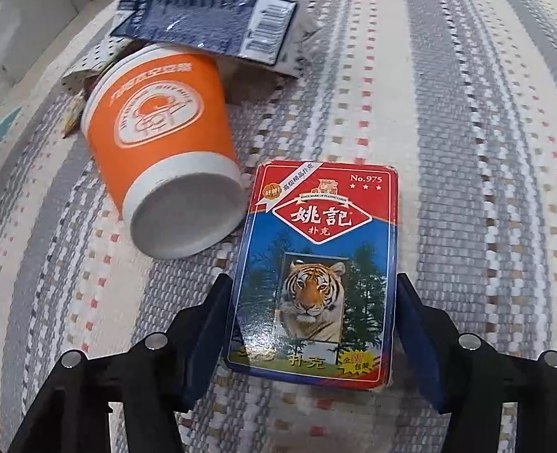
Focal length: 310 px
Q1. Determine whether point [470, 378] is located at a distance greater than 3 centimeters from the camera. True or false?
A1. true

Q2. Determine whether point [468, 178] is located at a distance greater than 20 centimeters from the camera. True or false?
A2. false

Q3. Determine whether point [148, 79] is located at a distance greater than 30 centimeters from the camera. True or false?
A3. false

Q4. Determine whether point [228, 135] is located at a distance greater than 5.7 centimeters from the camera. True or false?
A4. true

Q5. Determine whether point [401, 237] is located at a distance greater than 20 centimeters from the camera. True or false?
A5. false

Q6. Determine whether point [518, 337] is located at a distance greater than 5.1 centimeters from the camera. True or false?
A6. true

